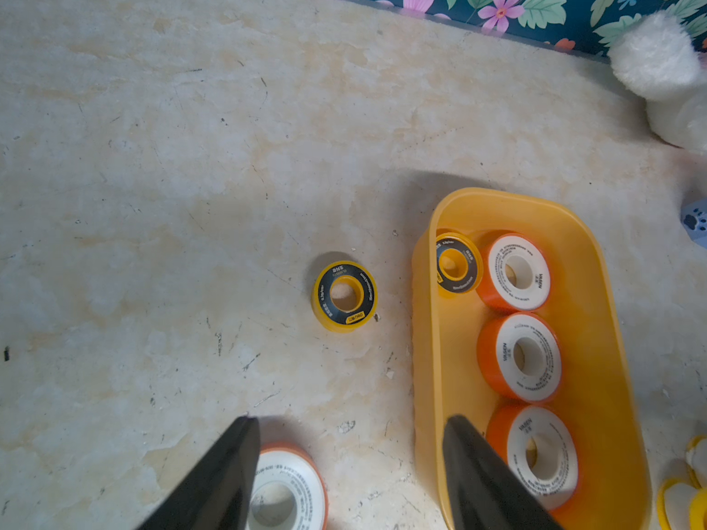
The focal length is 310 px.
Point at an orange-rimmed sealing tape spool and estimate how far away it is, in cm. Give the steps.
Position in the image: (515, 282)
Endpoints: (511, 311), (520, 236)
Apparent size = √((520 - 511)² + (311 - 236)²) = 76 px
Actual size ≈ 7.0 cm
Distance = focal length · actual size / apparent size = 310 · 7.0 / 76 = 28.6 cm
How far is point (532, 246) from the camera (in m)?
0.30
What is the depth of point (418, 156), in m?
0.34
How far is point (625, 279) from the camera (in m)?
0.35
